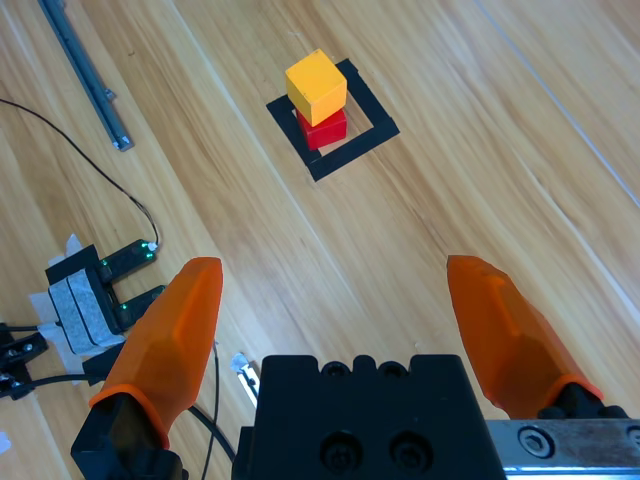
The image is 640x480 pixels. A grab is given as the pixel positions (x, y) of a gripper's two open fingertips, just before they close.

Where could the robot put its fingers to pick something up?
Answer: [[286, 113], [350, 84]]

